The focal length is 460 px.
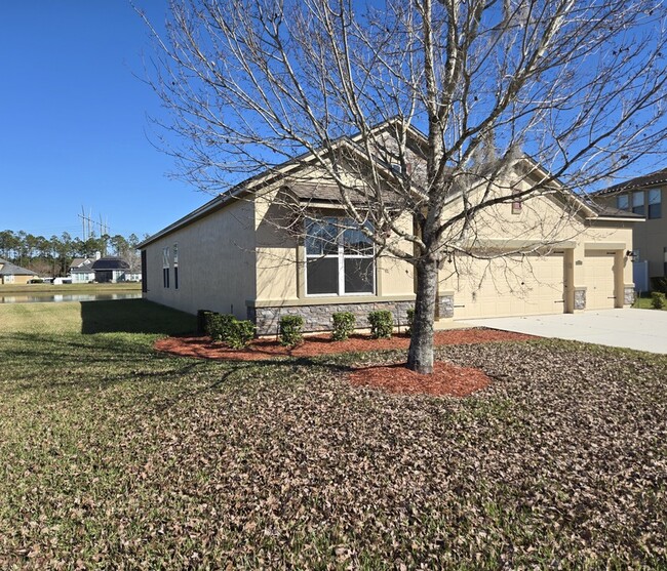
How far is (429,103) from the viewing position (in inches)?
230

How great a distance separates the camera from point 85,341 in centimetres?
1085

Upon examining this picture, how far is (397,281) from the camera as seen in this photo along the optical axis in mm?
12219

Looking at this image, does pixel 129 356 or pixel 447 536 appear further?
pixel 129 356

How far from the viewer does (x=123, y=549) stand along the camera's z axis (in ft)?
9.64

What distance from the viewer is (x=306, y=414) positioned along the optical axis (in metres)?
5.38

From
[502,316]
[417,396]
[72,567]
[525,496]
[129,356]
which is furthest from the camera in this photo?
[502,316]

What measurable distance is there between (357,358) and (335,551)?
576cm

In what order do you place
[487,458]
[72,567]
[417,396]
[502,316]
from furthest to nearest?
[502,316] → [417,396] → [487,458] → [72,567]

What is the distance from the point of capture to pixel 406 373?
6.86 meters

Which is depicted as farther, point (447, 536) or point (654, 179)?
point (654, 179)

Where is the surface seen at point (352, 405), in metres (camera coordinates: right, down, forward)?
(0.24, 1.49, 5.71)

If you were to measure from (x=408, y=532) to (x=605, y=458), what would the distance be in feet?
7.54

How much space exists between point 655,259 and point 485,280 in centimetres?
1418

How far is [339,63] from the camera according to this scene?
555 cm

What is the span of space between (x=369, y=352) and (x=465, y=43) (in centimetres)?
596

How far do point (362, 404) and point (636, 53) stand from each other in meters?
5.05

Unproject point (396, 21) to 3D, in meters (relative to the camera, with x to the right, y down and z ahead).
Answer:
(0.86, -3.62, 6.28)

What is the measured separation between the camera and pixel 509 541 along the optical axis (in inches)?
119

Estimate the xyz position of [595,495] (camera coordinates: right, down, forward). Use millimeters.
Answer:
(2046, 1642, 3586)

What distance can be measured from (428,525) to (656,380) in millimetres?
5618

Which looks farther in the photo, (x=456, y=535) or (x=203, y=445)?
(x=203, y=445)

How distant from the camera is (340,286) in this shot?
11531 mm
